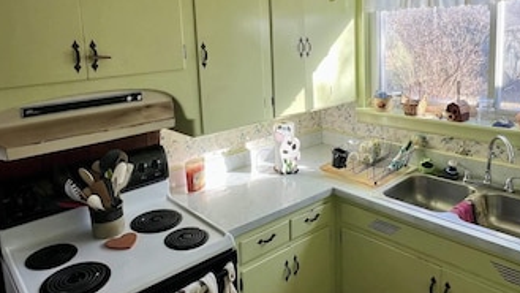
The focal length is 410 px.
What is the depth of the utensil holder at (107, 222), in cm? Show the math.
Endpoints: (90, 222), (124, 222)
Actual span ≈ 14.7 cm
Apparent span = 124 − 90 = 34 px
Distance from the camera = focal length × actual span ÷ apparent span = 410 × 14.7 ÷ 34 = 177.3 cm
